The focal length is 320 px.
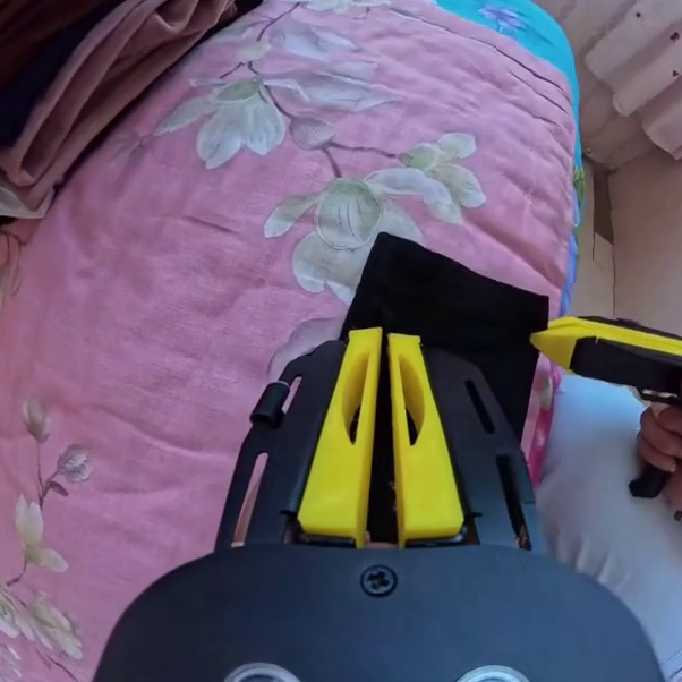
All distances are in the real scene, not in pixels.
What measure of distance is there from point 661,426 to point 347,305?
0.766 feet

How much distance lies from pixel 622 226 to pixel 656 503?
1.363 metres

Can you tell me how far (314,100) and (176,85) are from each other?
0.117 meters

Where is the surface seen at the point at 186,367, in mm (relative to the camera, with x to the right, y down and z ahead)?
(-84, 14, 164)

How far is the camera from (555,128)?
22.0 centimetres

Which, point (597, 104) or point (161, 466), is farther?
point (597, 104)

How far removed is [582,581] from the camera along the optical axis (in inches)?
1.49

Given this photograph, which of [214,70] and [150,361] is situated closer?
[150,361]

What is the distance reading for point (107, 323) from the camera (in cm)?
16.2

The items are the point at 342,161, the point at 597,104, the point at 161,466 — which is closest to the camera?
the point at 161,466

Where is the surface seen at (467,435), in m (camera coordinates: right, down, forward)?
(0.032, 0.025, 0.076)

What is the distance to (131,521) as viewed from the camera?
147 mm

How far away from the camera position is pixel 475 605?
0.132ft

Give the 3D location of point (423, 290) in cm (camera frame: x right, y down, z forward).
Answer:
(4.7, -3.0, 18.1)

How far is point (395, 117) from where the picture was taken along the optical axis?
0.667 ft

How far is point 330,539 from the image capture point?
0.062m

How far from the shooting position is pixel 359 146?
0.643ft

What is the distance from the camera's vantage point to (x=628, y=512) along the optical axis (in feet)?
0.549

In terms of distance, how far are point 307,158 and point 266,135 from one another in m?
0.035

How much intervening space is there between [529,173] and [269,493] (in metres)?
0.273

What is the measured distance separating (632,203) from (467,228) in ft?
4.644

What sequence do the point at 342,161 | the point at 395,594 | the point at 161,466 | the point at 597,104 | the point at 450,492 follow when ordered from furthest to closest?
the point at 597,104 > the point at 342,161 > the point at 161,466 > the point at 450,492 > the point at 395,594

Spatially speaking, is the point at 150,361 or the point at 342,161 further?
the point at 342,161
